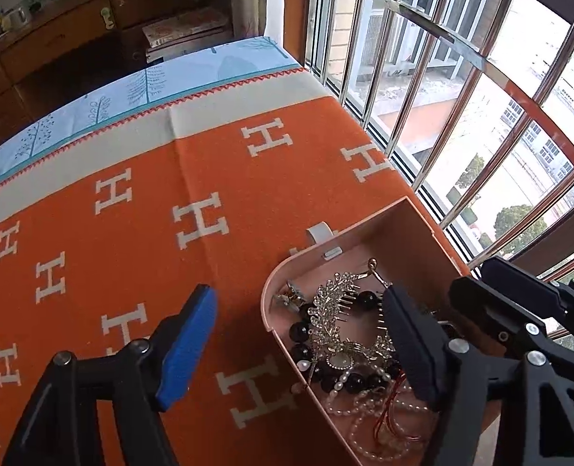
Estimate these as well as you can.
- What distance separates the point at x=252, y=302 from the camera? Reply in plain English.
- Somewhere near 21.7 cm.
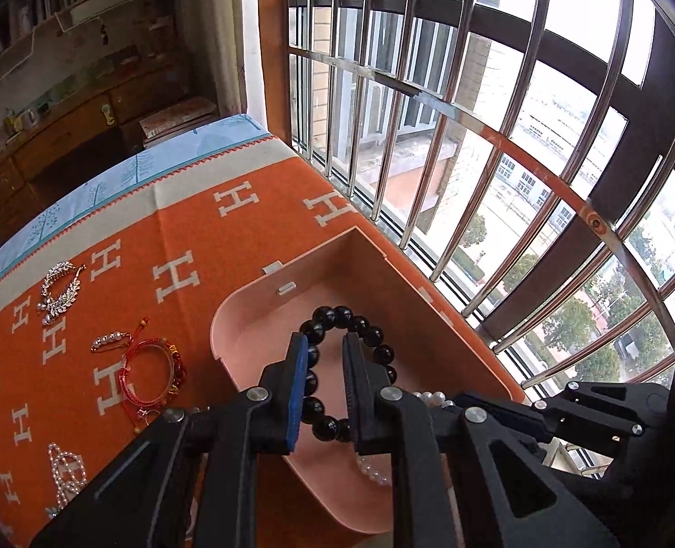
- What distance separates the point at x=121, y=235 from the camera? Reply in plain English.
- Somewhere near 25.6 cm.
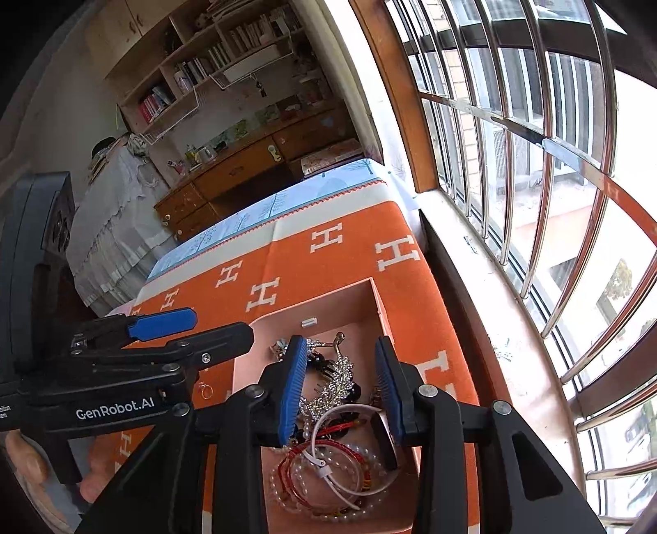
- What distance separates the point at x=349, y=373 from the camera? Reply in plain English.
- Somewhere near 18.4 cm.
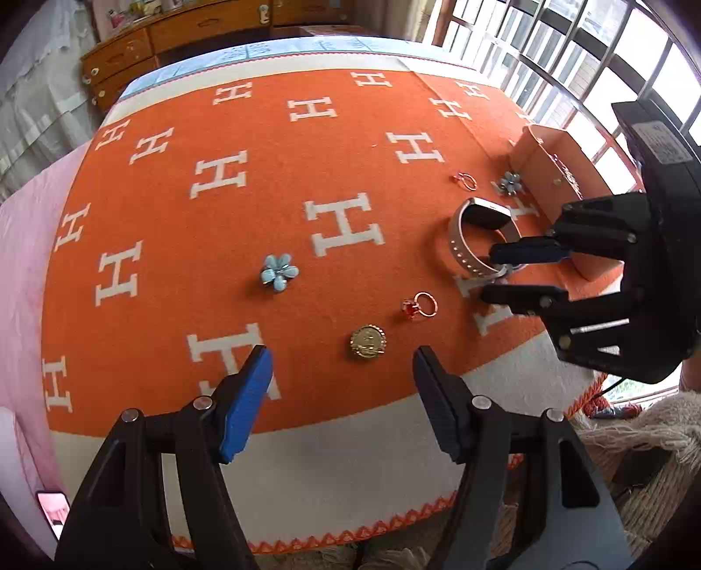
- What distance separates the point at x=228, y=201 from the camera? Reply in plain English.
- Somewhere near 18.2 cm.
